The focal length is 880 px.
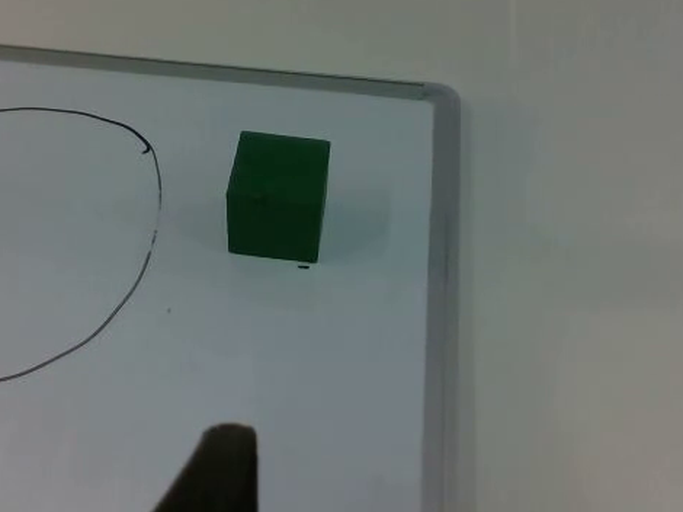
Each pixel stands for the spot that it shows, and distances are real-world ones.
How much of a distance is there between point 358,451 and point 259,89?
0.267 meters

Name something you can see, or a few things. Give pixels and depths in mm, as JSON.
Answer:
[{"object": "green cube", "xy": [279, 195], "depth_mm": 445}]

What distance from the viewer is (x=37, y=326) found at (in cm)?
44.5

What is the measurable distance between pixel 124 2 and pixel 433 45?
0.744 feet

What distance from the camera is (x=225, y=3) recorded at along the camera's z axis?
64.3cm

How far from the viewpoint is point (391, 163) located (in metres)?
0.536

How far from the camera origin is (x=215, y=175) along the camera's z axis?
52.2 cm

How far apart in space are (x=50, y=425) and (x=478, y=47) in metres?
0.384

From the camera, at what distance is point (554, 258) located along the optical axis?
49.4 centimetres

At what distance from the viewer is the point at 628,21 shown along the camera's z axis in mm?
644

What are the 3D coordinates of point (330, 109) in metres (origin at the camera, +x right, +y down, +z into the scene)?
(-0.007, -0.094, 0.566)

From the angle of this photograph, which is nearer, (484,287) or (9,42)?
(484,287)

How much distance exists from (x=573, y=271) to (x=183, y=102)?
262 millimetres

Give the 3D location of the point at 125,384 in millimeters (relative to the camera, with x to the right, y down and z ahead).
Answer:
(-104, 62, 425)

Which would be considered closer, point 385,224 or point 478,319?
point 478,319

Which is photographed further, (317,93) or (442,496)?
(317,93)

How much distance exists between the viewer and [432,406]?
16.77 inches

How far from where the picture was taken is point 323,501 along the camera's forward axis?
39.1 centimetres
